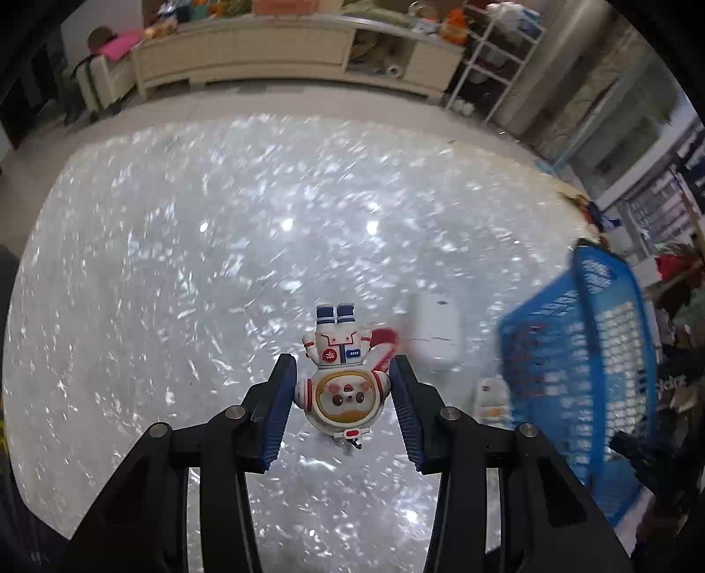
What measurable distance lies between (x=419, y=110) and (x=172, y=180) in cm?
147.9

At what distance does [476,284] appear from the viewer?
299 mm

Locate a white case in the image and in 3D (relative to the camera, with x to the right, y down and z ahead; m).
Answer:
(434, 331), at (0.077, 0.034, 0.228)

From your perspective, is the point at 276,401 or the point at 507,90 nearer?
the point at 276,401

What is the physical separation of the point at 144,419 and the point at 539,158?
231.5 cm

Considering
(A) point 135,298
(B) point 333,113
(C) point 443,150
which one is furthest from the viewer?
(B) point 333,113

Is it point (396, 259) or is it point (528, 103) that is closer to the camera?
point (396, 259)

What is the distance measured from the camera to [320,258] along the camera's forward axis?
269mm

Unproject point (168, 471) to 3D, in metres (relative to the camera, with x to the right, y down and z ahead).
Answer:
(-0.049, 0.049, 0.049)

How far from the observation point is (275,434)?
7.8 cm

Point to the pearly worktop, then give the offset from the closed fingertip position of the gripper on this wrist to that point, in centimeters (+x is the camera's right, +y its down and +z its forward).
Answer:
(198, 273), offset (-14.6, -5.4, 10.7)

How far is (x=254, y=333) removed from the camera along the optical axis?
0.230 meters

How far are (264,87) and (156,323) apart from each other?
57.74 inches

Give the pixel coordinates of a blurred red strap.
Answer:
(386, 338)

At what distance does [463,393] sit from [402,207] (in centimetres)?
22.7

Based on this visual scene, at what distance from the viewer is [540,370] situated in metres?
0.188

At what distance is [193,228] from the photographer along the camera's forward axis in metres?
0.252

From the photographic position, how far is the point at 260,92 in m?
1.074

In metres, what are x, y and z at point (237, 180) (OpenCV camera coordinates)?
(-0.132, -0.135, 0.286)

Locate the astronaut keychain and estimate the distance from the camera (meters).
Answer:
(340, 380), 0.104 meters

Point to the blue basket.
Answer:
(586,366)

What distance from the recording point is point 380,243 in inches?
11.43
